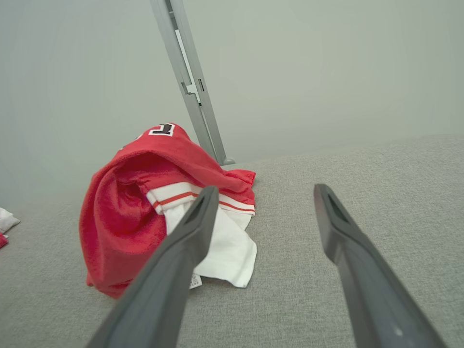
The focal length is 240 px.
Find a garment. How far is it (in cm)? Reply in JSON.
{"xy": [127, 212], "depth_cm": 17.9}
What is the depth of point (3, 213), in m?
0.42
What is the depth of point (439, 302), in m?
0.18
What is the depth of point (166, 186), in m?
0.19
